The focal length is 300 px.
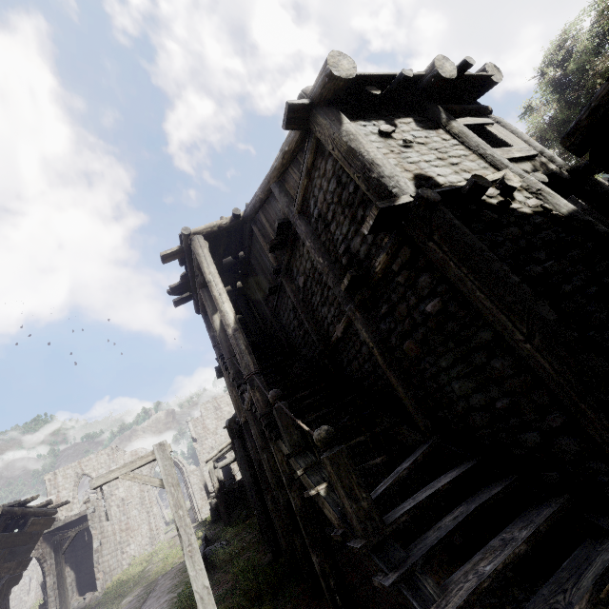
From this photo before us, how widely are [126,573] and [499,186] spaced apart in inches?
1415

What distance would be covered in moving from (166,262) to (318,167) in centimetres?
659

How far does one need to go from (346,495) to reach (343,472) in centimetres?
25

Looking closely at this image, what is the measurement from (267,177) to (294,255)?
218cm

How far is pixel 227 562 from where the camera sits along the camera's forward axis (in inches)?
556

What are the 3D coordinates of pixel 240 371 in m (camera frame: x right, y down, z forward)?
(-2.11, 2.20, 10.01)

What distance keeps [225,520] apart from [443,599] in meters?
23.6

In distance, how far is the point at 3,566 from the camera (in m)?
11.7

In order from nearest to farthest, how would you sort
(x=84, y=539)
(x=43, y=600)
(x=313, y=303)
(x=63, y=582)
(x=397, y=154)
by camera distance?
1. (x=397, y=154)
2. (x=313, y=303)
3. (x=63, y=582)
4. (x=84, y=539)
5. (x=43, y=600)

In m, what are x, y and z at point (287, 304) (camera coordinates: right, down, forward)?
(-0.55, 0.02, 10.03)

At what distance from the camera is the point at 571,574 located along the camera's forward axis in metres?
2.92

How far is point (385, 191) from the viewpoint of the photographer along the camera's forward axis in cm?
441

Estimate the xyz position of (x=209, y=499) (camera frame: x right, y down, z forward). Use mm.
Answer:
(-7059, 14509, 22703)

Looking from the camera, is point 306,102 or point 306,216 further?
point 306,216

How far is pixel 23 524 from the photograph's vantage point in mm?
12508

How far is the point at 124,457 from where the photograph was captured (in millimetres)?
31750

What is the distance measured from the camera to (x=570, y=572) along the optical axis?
295cm

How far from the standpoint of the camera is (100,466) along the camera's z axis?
30.6 meters

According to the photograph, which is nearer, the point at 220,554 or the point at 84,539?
the point at 220,554

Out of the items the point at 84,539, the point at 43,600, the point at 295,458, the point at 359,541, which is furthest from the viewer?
the point at 43,600

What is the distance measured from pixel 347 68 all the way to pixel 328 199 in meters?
2.09

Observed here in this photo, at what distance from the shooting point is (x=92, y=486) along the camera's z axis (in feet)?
20.1

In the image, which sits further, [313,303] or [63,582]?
[63,582]
